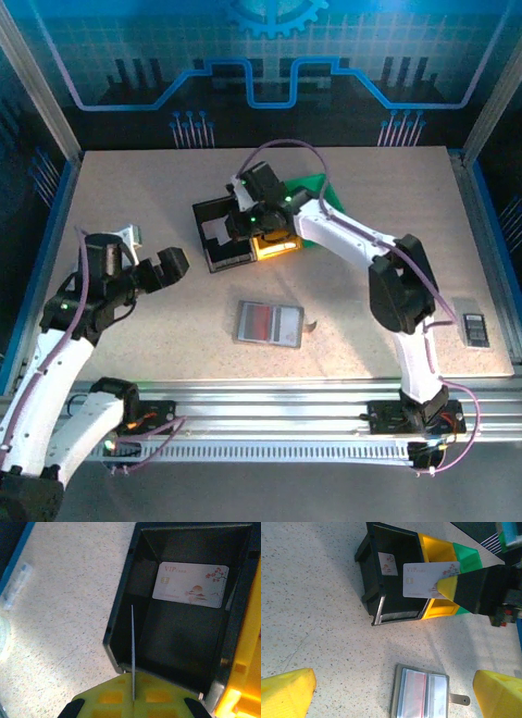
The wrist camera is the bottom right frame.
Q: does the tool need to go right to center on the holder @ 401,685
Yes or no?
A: Yes.
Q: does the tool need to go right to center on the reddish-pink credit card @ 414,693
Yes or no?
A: Yes.
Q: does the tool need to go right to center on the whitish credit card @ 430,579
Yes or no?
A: Yes.
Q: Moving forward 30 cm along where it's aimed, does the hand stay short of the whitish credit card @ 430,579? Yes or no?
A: No.
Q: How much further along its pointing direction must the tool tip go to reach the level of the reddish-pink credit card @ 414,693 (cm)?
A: About 15.2 cm.
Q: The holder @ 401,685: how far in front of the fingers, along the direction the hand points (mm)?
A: Roughly 153 mm.
